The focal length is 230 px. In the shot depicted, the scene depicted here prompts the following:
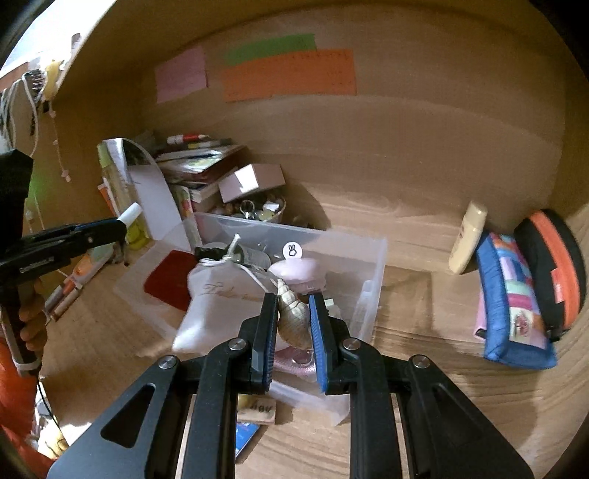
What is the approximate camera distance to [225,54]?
0.820 ft

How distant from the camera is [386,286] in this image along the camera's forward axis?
26.4cm

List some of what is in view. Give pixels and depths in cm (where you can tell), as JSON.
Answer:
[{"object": "wooden stamp", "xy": [256, 409], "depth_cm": 15.2}, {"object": "pink case", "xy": [297, 270], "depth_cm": 21.5}, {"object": "white drawstring pouch", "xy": [218, 302], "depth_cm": 14.7}, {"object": "blue pouch", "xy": [512, 298]}, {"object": "beige spiral seashell", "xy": [292, 316], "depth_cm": 11.2}]

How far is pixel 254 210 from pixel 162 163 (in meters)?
0.175

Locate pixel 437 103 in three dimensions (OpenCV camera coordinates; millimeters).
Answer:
(175, -169, 191)

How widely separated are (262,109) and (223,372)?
336 millimetres

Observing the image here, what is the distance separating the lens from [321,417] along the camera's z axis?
15.4cm

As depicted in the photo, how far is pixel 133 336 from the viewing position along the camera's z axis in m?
0.225

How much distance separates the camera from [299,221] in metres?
0.362

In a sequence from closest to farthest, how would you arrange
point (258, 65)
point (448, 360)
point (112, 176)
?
point (448, 360) → point (258, 65) → point (112, 176)

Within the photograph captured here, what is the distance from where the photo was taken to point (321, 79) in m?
0.235

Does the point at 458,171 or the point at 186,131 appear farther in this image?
the point at 186,131

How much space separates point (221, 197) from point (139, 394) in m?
0.323

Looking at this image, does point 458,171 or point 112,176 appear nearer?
point 458,171

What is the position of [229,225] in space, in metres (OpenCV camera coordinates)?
(-0.080, -0.025, 0.288)

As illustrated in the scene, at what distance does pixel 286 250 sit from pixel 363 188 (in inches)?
5.98

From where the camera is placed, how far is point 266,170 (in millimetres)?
310

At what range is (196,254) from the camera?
8.91 inches
